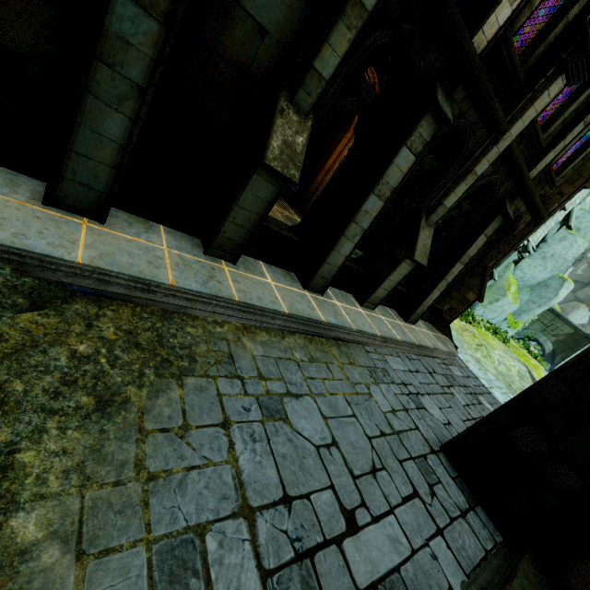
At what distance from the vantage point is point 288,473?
136 inches

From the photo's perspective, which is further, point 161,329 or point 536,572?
point 536,572

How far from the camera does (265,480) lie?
3.21 metres

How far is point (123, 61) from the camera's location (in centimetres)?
348

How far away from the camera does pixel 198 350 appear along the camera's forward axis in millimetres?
4055

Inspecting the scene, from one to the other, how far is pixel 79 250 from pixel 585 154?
46.1 feet

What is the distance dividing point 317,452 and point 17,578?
296cm

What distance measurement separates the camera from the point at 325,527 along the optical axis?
3.22m

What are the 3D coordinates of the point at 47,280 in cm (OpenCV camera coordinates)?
(-284, -16, 339)

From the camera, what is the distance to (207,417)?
3.37 meters

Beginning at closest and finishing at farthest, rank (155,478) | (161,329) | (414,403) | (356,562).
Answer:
(155,478) < (356,562) < (161,329) < (414,403)

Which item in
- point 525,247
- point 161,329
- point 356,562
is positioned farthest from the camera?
point 525,247

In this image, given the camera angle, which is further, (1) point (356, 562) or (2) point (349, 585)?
(1) point (356, 562)

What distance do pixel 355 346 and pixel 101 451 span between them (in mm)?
5606

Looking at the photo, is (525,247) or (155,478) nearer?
(155,478)

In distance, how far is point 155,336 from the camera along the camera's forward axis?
12.4 ft

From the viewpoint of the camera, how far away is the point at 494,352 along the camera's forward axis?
16578 mm

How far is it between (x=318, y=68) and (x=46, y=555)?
6166 millimetres

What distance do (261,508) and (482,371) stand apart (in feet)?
44.2

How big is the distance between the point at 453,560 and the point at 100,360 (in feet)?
16.8

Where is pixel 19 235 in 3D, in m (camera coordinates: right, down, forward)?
(-3.10, -0.67, 3.32)

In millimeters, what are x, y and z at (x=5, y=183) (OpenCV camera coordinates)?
(-3724, -1427, 3789)

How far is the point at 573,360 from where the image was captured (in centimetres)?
479
